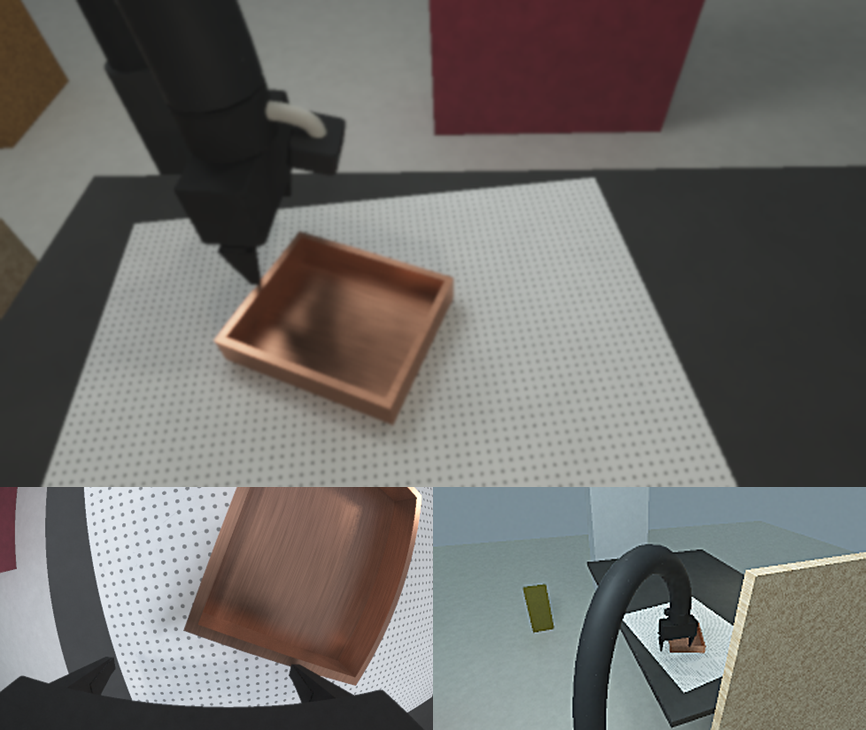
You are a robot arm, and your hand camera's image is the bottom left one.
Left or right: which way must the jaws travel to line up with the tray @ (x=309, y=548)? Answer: Right
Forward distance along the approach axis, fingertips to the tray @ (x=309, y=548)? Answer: 0.03m
